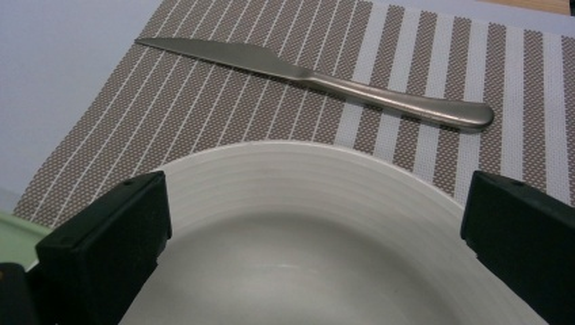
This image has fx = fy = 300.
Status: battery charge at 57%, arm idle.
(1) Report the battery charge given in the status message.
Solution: The battery charge is 57%.
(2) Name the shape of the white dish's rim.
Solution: Round
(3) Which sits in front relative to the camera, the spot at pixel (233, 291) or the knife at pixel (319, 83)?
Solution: the spot at pixel (233, 291)
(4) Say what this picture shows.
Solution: A metal knife lies on a striped placemat behind a white dish, with two dark gripper fingers at the sides of the view.
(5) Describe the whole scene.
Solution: A round white dish fills the lower part of the view, between two dark gripper fingers. Behind it, a silver-coloured knife rests on a brown and white striped placemat on a pale surface. Part of something light green shows at the left edge.
